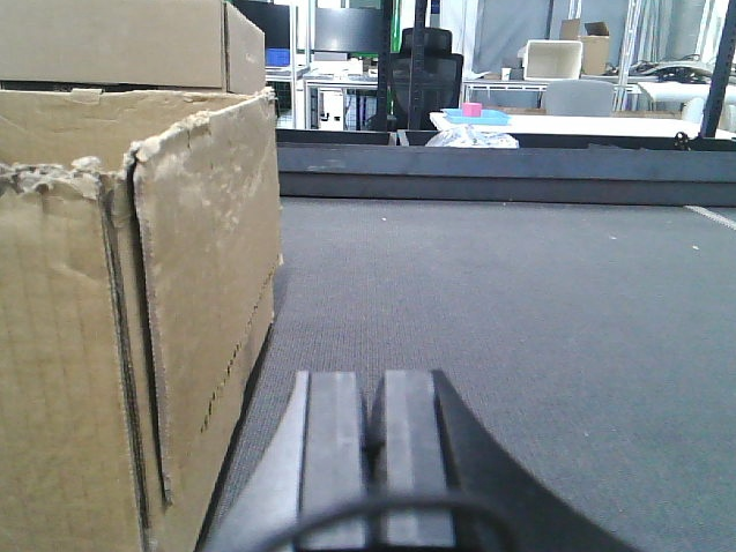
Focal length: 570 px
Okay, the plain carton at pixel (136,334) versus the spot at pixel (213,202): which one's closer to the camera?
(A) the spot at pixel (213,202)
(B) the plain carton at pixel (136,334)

(B)

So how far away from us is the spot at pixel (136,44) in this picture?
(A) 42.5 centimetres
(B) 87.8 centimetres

(B)

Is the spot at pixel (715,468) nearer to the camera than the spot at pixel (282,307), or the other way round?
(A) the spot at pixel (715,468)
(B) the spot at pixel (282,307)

(A)

